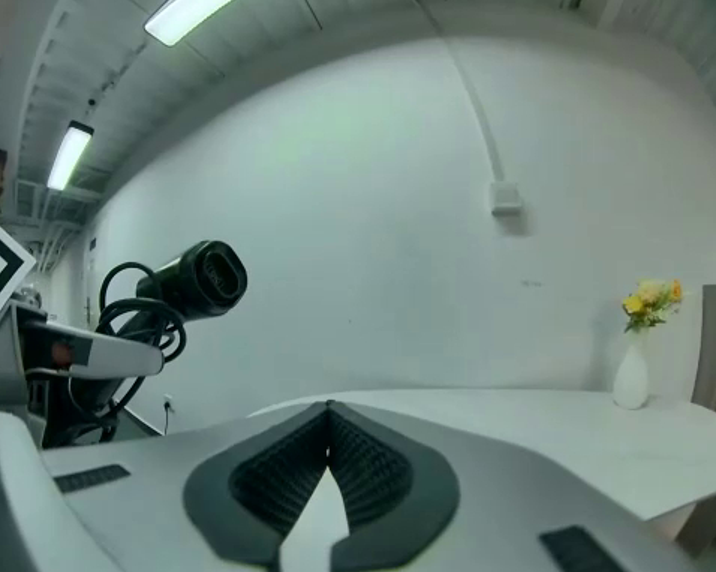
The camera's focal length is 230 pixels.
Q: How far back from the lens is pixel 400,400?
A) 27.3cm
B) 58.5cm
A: B
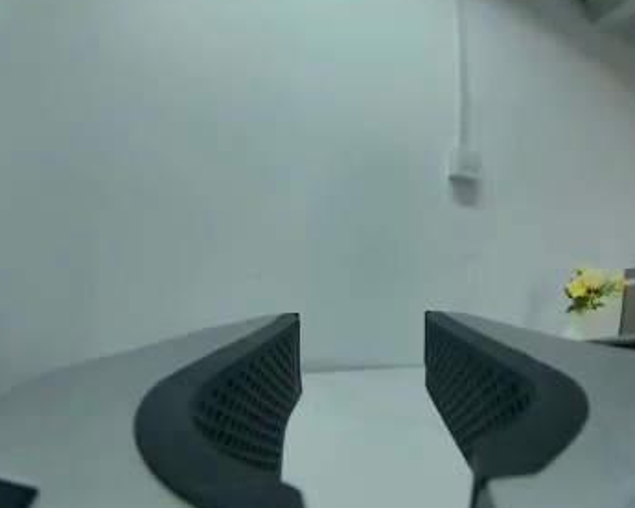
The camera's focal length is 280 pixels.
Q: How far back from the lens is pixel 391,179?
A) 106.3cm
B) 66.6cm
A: B
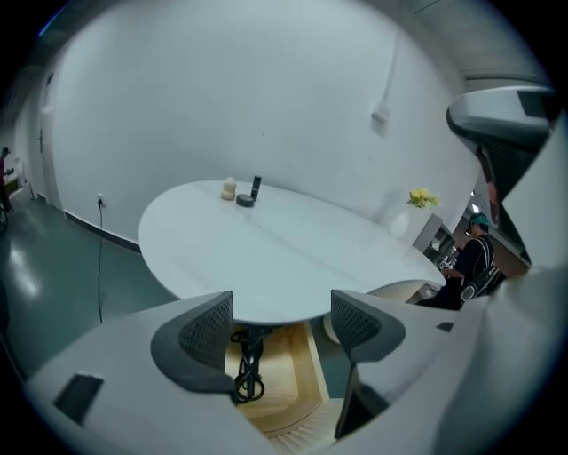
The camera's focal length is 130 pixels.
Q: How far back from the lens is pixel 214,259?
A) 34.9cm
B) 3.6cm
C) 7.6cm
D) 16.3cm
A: D
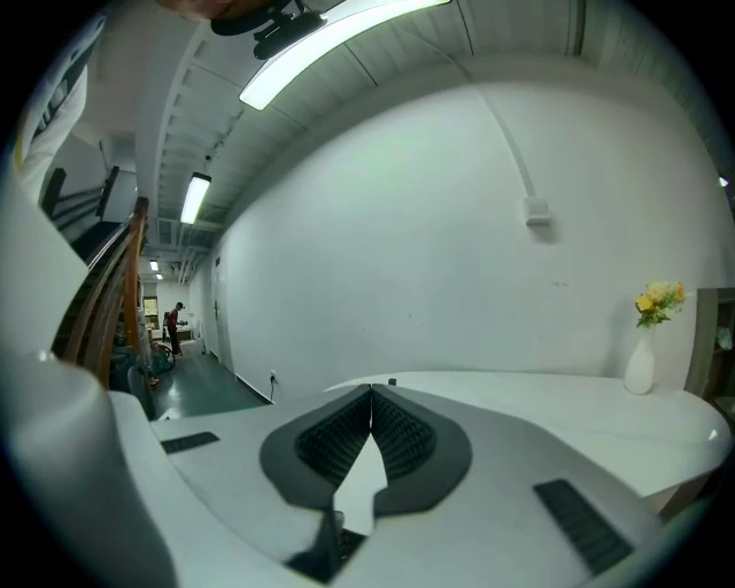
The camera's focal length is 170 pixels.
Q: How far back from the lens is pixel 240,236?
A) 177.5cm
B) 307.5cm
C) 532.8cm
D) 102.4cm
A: A
